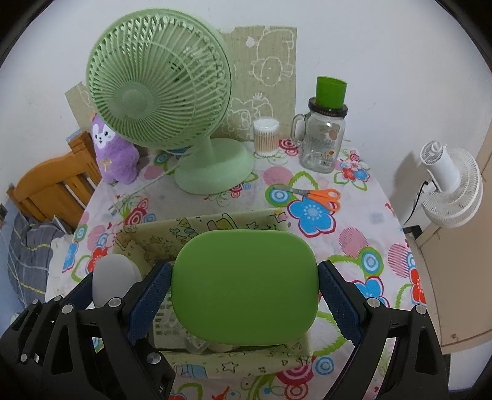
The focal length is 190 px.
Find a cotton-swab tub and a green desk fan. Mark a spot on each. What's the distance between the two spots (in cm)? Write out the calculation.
Cotton-swab tub: pixel (266, 135), depth ≈ 36.5 cm
Green desk fan: pixel (160, 98), depth ≈ 16.6 cm
Difference in the image plane ≈ 13.9 cm
Depth difference = 36.5 − 16.6 = 19.9 cm
Distance = √(difference in the image plane² + depth difference²) = √(13.9² + 19.9²) = 24.3 cm
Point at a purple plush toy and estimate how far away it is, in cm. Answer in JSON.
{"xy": [114, 153], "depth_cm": 34.2}
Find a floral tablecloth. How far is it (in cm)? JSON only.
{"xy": [353, 240], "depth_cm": 26.4}
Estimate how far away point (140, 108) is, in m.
0.173
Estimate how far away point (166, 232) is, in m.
0.203
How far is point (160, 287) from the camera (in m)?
0.092
